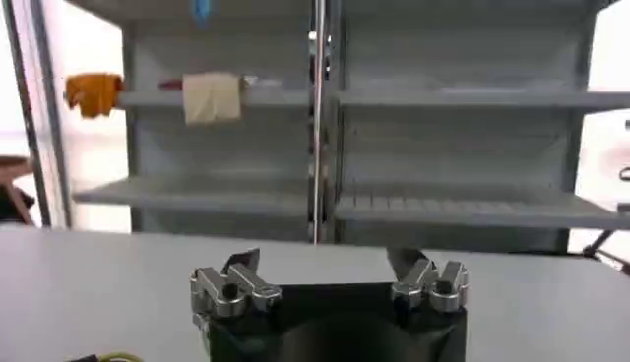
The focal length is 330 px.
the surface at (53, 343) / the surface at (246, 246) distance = 0.3 m.
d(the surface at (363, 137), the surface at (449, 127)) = 0.3 m.
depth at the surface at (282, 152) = 1.4 m.
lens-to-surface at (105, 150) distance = 1.8 m.
